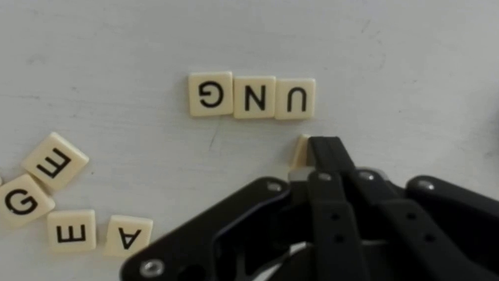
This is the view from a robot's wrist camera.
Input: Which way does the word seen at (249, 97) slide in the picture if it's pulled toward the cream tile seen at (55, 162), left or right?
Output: Left.
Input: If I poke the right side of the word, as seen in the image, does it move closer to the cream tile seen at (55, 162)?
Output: Yes.
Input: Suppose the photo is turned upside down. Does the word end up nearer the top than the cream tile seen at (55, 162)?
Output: No.
